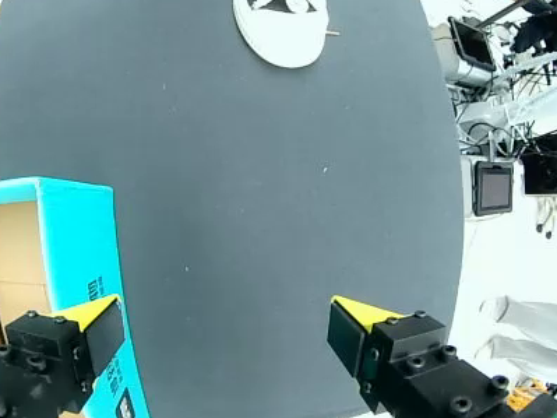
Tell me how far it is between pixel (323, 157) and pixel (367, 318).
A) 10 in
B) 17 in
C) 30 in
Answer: A
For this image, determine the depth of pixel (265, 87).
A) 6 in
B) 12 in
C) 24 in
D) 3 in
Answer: B
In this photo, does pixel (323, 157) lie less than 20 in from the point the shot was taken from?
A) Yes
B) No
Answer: A
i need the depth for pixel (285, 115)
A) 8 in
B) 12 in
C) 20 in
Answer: B
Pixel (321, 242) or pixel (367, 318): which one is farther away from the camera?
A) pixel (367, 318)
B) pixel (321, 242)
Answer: B
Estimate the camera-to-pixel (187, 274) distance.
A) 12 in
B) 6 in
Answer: A
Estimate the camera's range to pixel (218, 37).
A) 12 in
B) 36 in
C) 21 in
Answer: A
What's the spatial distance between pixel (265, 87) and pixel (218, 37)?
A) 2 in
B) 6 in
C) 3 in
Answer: C
